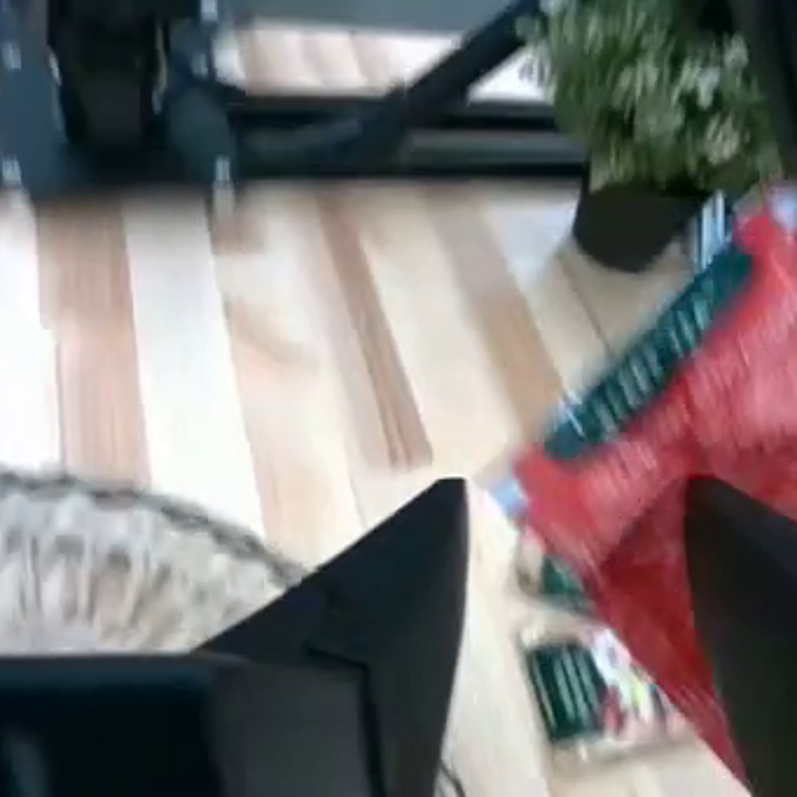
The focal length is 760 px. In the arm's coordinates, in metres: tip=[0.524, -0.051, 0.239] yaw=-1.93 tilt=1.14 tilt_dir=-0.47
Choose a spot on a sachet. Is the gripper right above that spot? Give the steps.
Sachet: pixel (786, 433)
Going straight down, the gripper lands at: (581, 515)
Offset right in the image ≈ 0.026 m
Offset up in the image ≈ 0.008 m
Image right, in the arm's axes = (cos(yaw), sin(yaw)) = (cos(-1.93), sin(-1.93)) = (-0.352, -0.936)
Image up, in the arm's axes = (-sin(yaw), cos(yaw)) = (0.936, -0.352)
Move = offset right × image right + offset up × image up = 0.026 × (-0.352, -0.936) + 0.008 × (0.936, -0.352) = (-0.002, -0.027) m
Goal = tip + move = (0.524, -0.051) + (-0.002, -0.027) = (0.522, -0.078) m
Length of the move = √((-0.002)² + (-0.027)²) = 0.027 m
Lined up (within 0.02 m)? 0.027 ≥ 0.02, so no
